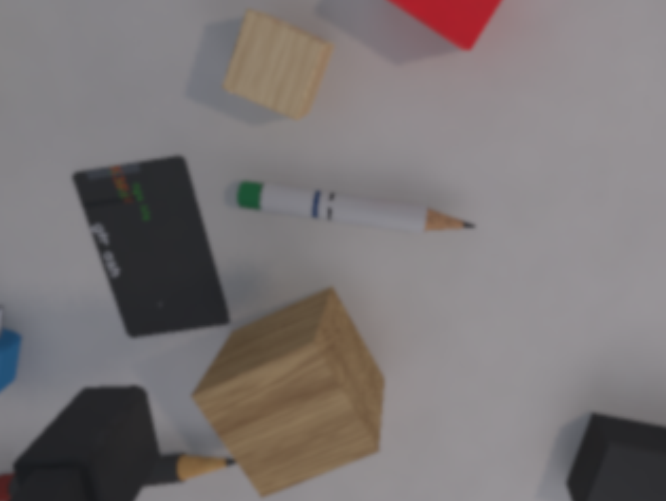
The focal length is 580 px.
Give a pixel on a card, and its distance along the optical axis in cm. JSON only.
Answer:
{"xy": [153, 246], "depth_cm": 28.8}

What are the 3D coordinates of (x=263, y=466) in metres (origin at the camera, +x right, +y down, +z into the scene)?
(-0.029, 0.092, 0.253)

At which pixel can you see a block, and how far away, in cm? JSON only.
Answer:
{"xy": [278, 64], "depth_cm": 22.3}

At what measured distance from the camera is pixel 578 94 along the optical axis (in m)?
0.239

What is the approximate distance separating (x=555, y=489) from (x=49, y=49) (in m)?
0.329

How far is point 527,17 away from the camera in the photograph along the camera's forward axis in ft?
0.763

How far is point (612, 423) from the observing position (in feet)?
0.917

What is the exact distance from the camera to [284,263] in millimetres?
283

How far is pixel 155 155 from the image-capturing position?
10.79 inches

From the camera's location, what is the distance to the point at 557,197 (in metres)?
0.255

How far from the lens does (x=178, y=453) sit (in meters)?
0.323

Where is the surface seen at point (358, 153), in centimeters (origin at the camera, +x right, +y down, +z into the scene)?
(1.2, -4.4, 26.1)

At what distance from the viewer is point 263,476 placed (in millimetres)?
255
